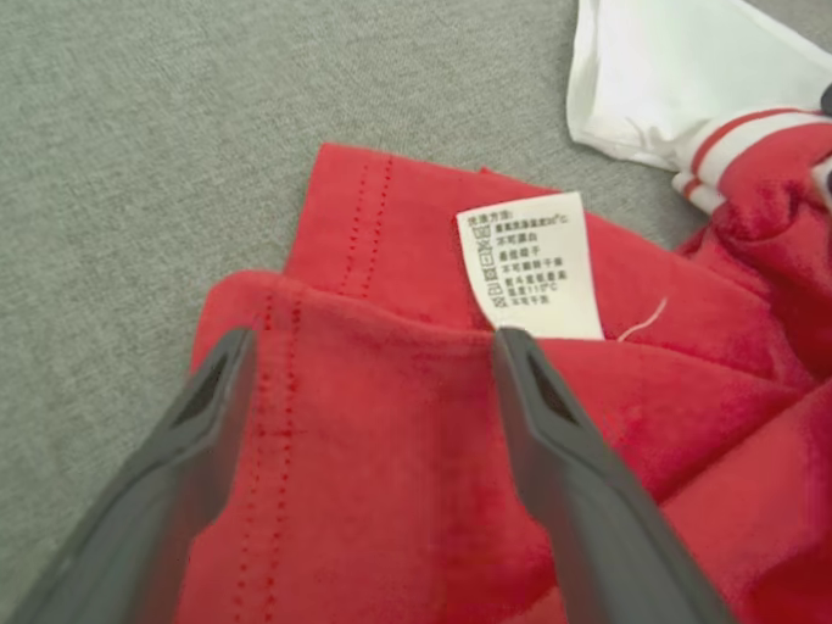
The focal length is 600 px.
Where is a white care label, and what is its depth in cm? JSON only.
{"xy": [523, 235], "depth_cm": 11.5}
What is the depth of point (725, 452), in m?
0.11
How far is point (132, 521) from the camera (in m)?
0.07
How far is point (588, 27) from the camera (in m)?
0.18
